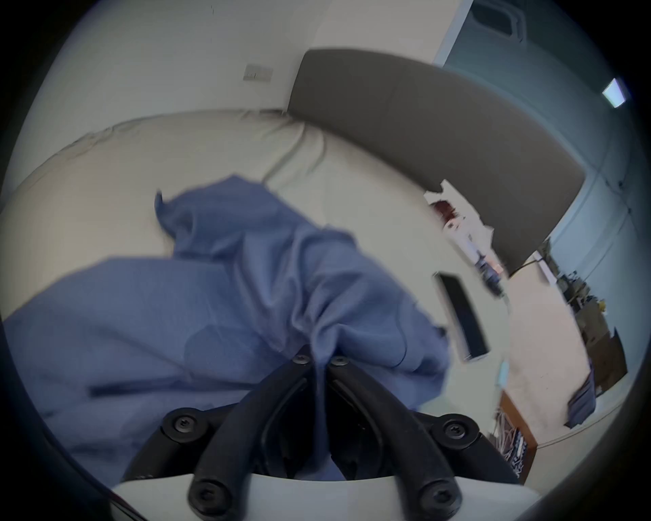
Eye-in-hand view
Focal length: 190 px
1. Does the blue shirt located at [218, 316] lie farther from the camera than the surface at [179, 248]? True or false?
false
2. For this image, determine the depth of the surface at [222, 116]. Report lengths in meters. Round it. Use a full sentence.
The camera sees the surface at [222, 116] at a depth of 0.59 meters.
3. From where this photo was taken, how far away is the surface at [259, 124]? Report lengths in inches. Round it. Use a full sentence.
The surface at [259, 124] sits 23 inches from the camera.
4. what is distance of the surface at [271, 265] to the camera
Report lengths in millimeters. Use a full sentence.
The range from the camera to the surface at [271, 265] is 158 millimeters.
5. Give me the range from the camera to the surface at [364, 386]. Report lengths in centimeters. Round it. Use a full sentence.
Along the camera's viewing axis, the surface at [364, 386] is 7 centimeters out.
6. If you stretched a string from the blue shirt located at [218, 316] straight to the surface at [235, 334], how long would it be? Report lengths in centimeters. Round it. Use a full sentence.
The vector from the blue shirt located at [218, 316] to the surface at [235, 334] has a length of 2 centimeters.
